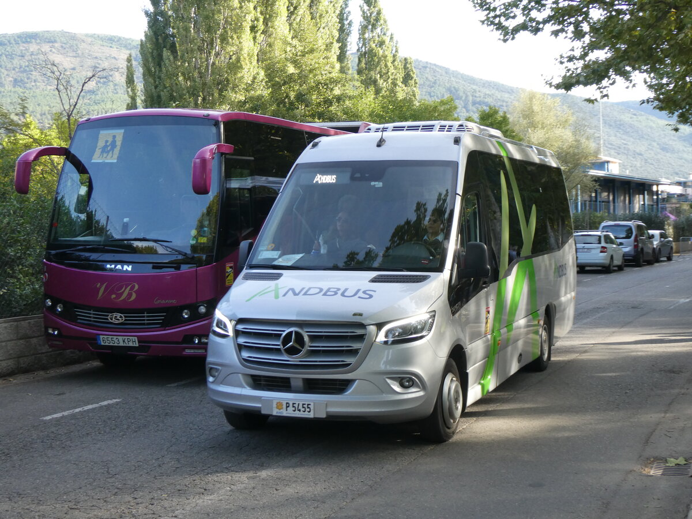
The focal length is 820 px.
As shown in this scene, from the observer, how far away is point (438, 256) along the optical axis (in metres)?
6.64

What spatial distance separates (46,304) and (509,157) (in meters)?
5.66

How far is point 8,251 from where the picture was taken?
11.2m

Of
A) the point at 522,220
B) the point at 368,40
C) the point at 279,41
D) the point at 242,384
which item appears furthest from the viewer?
the point at 368,40

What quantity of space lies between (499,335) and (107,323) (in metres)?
4.44

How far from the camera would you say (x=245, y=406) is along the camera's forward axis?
20.2 ft

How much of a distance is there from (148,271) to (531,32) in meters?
14.6

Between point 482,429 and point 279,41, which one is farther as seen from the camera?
point 279,41

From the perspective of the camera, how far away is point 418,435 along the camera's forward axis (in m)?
6.73

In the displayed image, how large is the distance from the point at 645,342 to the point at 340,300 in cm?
756

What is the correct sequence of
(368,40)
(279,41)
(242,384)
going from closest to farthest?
(242,384)
(279,41)
(368,40)

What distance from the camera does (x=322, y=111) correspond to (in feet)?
98.8

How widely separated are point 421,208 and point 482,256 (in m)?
0.70

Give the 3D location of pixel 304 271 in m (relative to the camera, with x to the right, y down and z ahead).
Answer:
(-0.34, 0.10, 6.75)

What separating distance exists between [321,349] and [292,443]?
1.05 m

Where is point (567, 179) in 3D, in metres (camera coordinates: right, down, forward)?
(17.49, -6.30, 64.75)

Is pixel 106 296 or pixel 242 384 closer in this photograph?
pixel 242 384

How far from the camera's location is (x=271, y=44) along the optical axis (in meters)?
33.6

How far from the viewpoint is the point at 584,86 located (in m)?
19.5

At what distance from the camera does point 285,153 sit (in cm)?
1109

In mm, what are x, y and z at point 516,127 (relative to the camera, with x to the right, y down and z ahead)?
(15806, -12234, 75875)

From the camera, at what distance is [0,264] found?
1125cm

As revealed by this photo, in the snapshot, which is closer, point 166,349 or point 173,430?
point 173,430
